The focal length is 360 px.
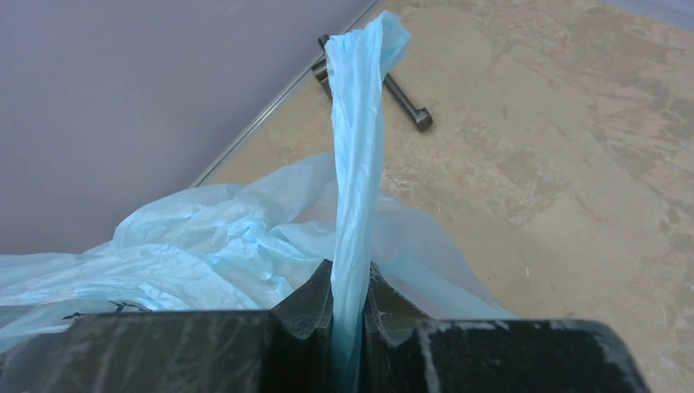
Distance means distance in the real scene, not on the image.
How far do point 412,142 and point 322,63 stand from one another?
0.620 ft

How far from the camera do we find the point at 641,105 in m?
0.38

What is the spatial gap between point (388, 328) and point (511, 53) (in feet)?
1.59

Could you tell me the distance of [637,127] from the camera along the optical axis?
372mm

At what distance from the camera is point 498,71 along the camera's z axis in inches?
17.84

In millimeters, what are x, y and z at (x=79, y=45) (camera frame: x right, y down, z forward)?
(-323, -184, 413)

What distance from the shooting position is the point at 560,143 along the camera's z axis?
0.39 meters

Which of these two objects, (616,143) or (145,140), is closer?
(616,143)

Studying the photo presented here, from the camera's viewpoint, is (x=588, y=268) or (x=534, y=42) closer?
(x=588, y=268)

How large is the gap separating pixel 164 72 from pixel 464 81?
1.344 ft

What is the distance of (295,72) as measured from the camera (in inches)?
24.63

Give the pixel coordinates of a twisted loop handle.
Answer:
[356,164]

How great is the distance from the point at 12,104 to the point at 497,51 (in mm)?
593

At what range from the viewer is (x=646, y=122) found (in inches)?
14.60

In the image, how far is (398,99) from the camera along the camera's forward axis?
1.531ft

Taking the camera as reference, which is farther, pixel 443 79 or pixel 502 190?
pixel 443 79

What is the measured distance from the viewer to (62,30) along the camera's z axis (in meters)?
0.40

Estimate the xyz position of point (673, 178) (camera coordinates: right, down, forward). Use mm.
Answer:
(314, -22, 344)
